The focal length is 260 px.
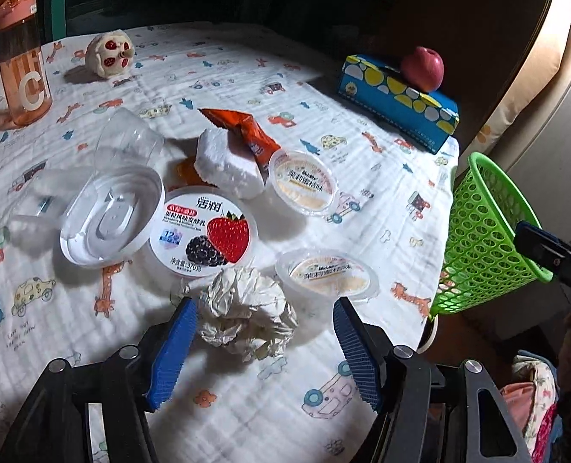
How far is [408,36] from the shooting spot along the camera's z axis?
40.4 cm

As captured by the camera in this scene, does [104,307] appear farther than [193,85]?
No

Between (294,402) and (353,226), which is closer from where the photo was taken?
(294,402)

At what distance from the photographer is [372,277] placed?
166 mm

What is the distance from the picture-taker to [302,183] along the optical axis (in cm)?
23.1

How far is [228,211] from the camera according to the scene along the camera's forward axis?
200 millimetres

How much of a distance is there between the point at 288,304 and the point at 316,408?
0.258 feet

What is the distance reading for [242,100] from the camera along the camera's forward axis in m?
0.34

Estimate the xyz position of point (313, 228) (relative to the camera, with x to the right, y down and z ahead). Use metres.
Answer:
(0.025, -0.003, 0.236)

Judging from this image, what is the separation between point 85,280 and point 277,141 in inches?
9.75

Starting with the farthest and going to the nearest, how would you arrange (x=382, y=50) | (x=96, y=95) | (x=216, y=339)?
1. (x=382, y=50)
2. (x=96, y=95)
3. (x=216, y=339)

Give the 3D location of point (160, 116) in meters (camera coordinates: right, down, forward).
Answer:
(-0.151, -0.143, 0.274)

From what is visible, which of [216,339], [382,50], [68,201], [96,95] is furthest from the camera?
[382,50]

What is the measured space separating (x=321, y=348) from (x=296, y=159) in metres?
0.16

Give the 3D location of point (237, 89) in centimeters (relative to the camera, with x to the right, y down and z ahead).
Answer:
(-7.1, -22.0, 35.8)

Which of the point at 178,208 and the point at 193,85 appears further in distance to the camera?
the point at 193,85

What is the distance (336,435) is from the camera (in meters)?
0.14

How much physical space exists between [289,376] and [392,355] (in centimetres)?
10.1

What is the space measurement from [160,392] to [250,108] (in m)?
0.35

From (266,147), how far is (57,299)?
210mm

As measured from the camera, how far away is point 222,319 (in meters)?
0.13

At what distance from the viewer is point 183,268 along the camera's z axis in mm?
163

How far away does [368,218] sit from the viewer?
260mm
